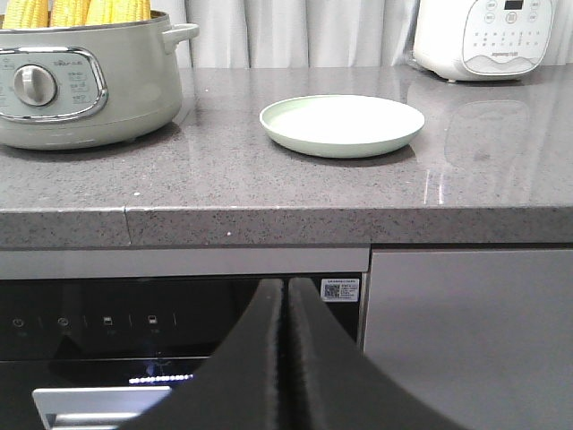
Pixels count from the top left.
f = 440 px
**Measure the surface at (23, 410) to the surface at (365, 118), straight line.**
55.9 centimetres.

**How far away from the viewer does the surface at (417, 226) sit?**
40.8 centimetres.

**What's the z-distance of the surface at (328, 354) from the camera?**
8.1 centimetres.

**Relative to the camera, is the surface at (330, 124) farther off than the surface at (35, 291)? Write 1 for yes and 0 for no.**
1

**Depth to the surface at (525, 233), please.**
41.3 centimetres.

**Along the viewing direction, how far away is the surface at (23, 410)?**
53.8 centimetres.

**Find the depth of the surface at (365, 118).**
59.0 centimetres.

